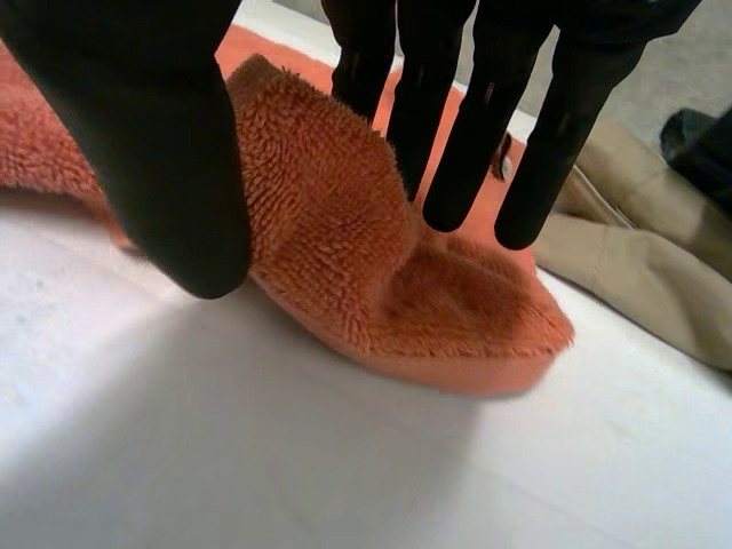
Which is farther from the spot the photo was taken from, the spot at pixel (366, 372) or the spot at pixel (45, 413)? Tell me briefly.
Answer: The spot at pixel (366, 372) is deeper.
Estimate the distance between the camera and the spot at pixel (698, 361). Give it in centimetres. Tell me briefly.
Answer: That's 19.2cm.
Estimate depth: the spot at pixel (262, 353). Give it in centimetres. Tell me briefly.
Answer: That's 12.0cm.
